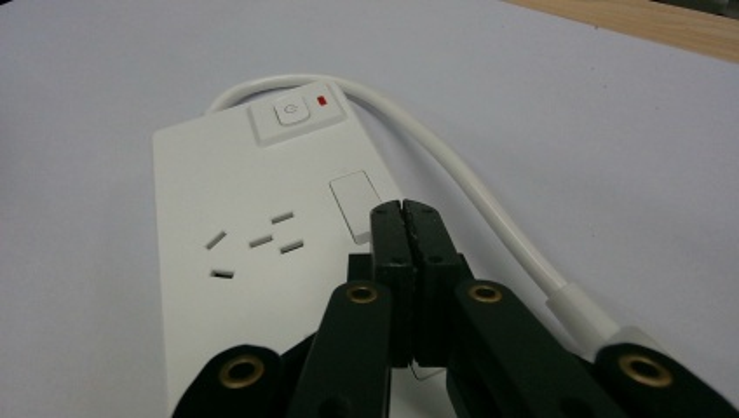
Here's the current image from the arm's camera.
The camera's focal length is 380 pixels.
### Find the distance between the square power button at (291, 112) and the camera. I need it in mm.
159 millimetres

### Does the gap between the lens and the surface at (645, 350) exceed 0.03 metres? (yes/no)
yes

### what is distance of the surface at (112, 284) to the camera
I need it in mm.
147 millimetres

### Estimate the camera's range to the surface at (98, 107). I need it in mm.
220 millimetres

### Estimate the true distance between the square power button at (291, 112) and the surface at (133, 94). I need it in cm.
12.9 centimetres

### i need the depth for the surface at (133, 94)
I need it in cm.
22.4 centimetres

